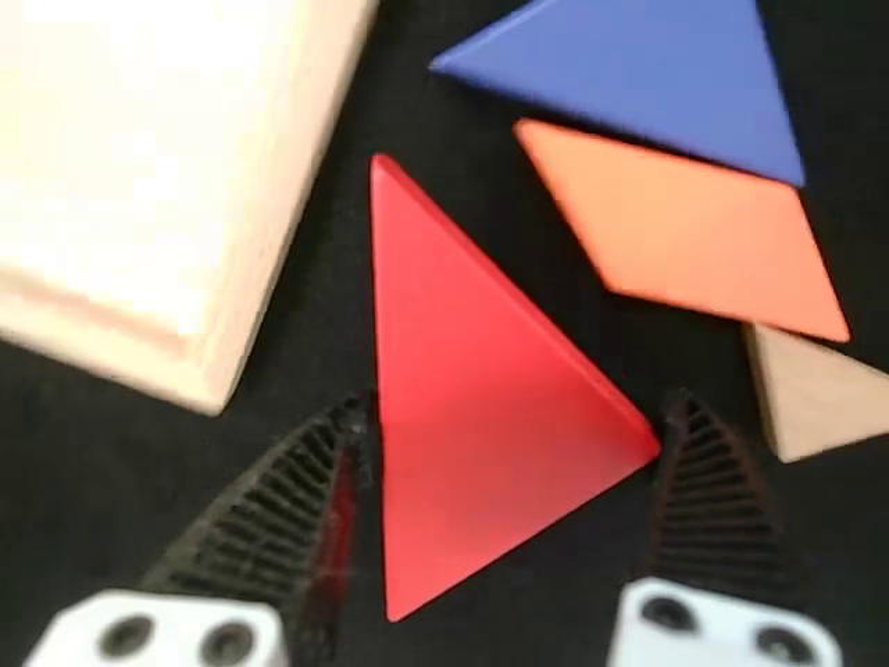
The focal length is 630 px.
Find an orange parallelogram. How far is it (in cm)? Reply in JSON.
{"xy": [688, 229], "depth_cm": 11.5}
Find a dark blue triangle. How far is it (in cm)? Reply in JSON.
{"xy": [639, 77], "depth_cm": 10.4}
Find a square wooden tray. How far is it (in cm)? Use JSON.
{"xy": [140, 167], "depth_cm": 11.7}
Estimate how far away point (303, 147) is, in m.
0.115
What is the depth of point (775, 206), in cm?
11.3
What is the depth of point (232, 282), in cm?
12.6
